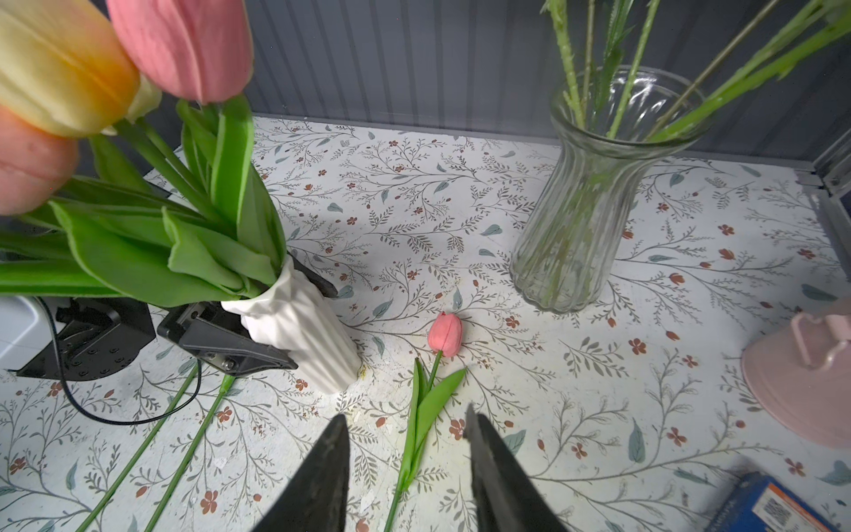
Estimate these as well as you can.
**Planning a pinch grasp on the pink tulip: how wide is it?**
3.5 centimeters

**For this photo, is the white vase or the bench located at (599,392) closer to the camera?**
the white vase

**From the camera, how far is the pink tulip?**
31.8 centimeters

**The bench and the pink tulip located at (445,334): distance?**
16.1 centimeters

